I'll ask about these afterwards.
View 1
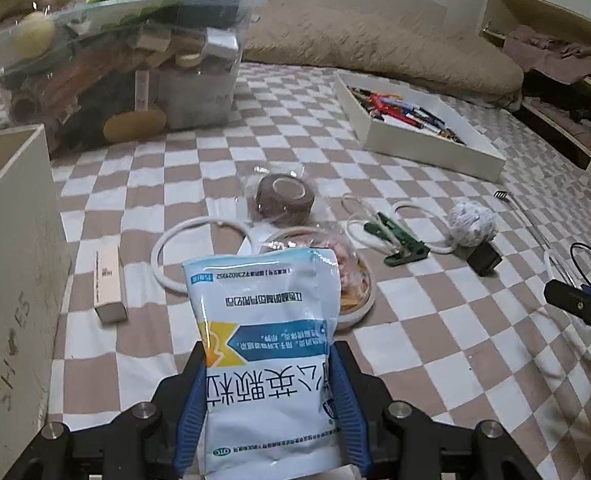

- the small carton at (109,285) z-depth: 6.9 inches
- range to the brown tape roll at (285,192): 10.7 inches
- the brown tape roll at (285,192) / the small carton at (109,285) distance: 6.3 inches
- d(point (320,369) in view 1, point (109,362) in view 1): 5.1 inches
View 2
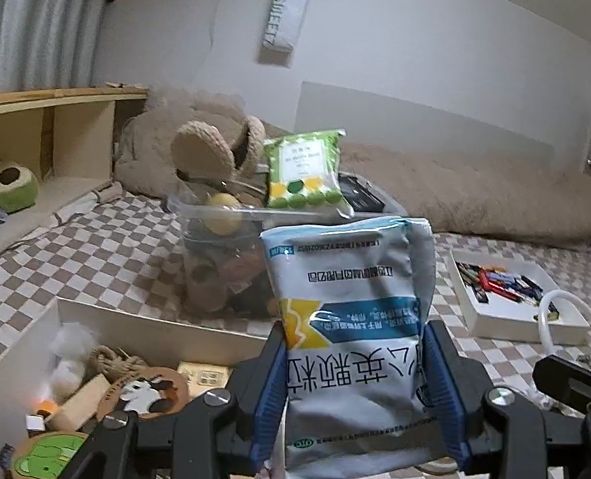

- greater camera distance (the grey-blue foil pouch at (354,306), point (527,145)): point (527,145)
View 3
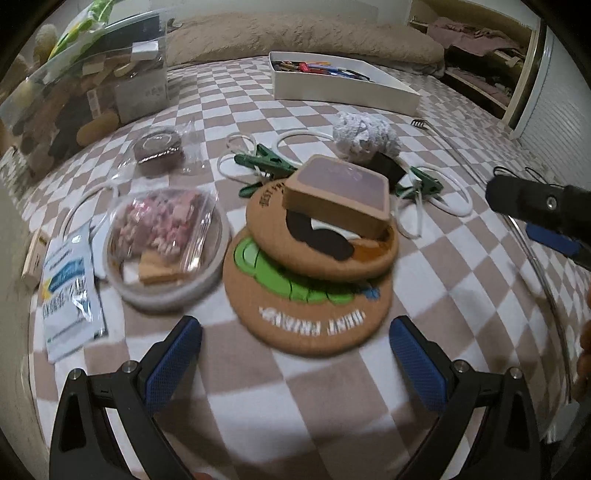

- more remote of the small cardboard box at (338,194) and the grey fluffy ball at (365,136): the grey fluffy ball
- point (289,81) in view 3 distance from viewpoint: 10.8 inches
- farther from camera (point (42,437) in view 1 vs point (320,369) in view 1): point (320,369) in view 1
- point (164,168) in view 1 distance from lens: 12.7 inches
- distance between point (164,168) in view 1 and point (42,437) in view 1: 12.4 inches
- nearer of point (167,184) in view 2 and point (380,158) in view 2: point (167,184) in view 2
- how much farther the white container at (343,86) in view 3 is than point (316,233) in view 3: 6.6 inches
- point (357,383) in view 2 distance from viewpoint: 4.0 inches
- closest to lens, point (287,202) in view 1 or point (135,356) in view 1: point (135,356) in view 1
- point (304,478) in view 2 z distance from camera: 3.6 inches
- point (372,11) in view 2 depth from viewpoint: 43.2 inches
